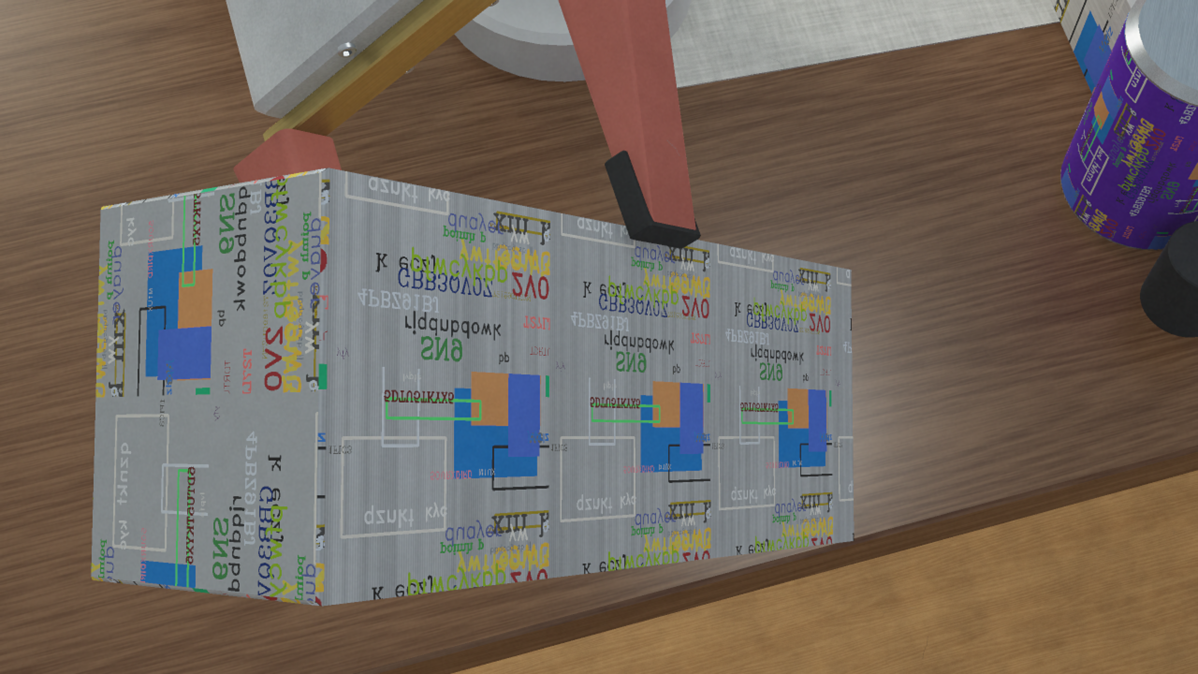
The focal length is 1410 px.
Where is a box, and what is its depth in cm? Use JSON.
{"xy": [449, 394], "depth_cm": 26.7}
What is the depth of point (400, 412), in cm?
25.7
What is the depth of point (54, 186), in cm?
69.4
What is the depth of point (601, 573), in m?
0.59
